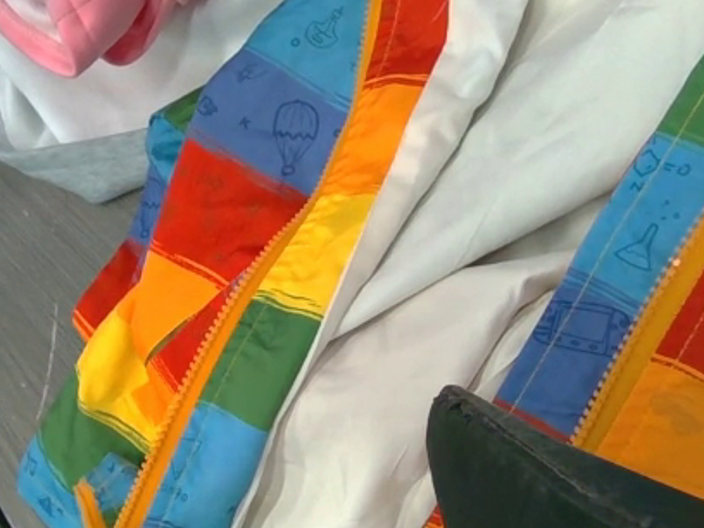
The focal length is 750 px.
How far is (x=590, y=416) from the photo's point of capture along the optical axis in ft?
0.855

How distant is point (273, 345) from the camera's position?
0.293 metres

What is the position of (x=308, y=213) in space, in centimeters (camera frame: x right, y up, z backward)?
(-2.0, 2.2, -33.2)

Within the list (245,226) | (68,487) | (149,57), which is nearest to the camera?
(245,226)

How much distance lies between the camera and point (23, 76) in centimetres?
51.1

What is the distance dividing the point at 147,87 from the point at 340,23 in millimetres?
160

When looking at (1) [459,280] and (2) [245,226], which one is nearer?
(1) [459,280]

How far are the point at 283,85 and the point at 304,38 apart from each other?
25 millimetres

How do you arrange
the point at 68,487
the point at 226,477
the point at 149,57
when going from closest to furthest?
1. the point at 226,477
2. the point at 68,487
3. the point at 149,57

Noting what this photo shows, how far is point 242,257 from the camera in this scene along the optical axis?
34.9cm

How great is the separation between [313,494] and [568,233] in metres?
0.136

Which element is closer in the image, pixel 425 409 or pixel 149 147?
pixel 425 409

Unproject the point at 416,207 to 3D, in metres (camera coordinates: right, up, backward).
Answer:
(0.024, 0.022, -0.311)

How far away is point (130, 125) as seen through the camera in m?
0.475

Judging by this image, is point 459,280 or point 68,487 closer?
point 459,280

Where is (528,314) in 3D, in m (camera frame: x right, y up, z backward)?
(0.060, -0.018, -0.272)

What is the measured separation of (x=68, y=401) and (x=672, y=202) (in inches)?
12.61

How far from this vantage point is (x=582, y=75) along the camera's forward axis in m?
0.285

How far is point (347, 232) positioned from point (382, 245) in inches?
0.60

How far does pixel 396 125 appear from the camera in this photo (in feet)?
1.084

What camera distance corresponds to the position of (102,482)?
0.373 metres

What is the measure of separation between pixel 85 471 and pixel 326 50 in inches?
10.23

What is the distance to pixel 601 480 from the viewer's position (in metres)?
0.098
